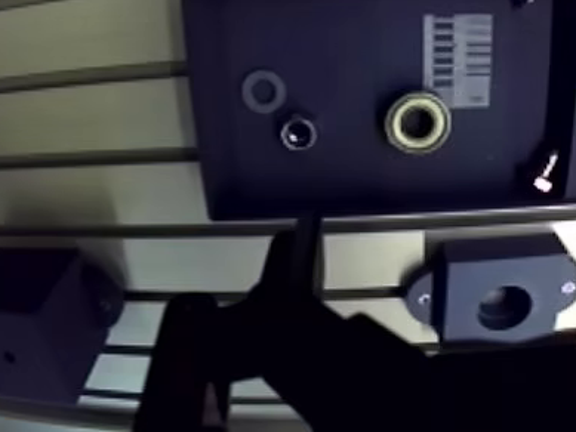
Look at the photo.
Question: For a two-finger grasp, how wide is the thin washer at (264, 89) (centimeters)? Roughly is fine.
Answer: 2

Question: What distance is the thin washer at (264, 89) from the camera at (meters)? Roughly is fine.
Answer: 0.29

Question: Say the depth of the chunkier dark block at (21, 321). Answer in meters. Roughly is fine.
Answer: 0.27

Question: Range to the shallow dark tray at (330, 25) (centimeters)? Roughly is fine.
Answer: 28

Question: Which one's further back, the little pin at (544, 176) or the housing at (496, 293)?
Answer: housing

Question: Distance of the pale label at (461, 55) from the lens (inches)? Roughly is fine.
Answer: 11

